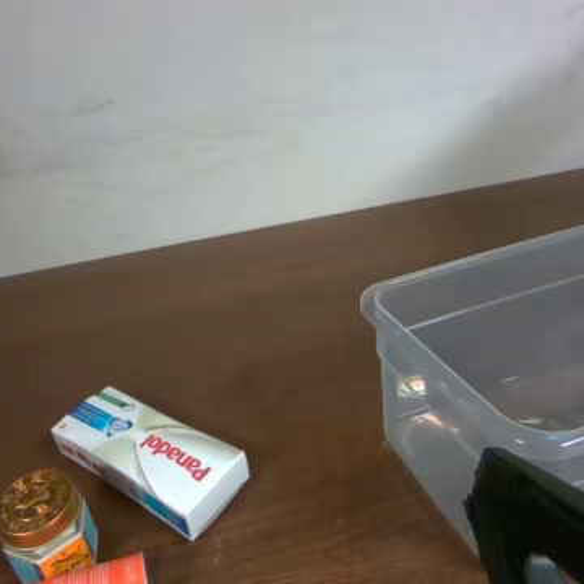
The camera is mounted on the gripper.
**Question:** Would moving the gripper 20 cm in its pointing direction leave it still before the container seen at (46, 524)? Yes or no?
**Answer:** No.

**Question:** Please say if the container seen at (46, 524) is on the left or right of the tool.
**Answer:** Left!

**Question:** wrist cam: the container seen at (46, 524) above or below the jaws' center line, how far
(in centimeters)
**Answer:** 12.7 cm down.

